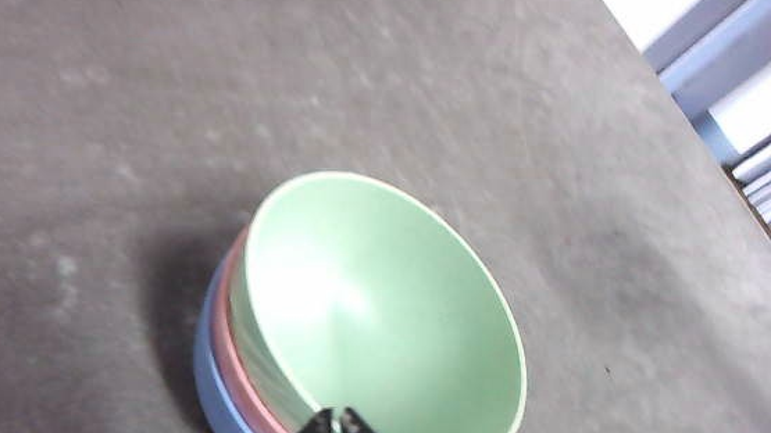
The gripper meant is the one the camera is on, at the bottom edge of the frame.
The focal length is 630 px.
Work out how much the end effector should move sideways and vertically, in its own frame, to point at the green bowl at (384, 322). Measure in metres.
It's 0.027 metres right and 0.067 metres down.
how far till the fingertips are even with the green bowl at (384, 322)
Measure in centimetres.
22.3 centimetres along the approach axis.
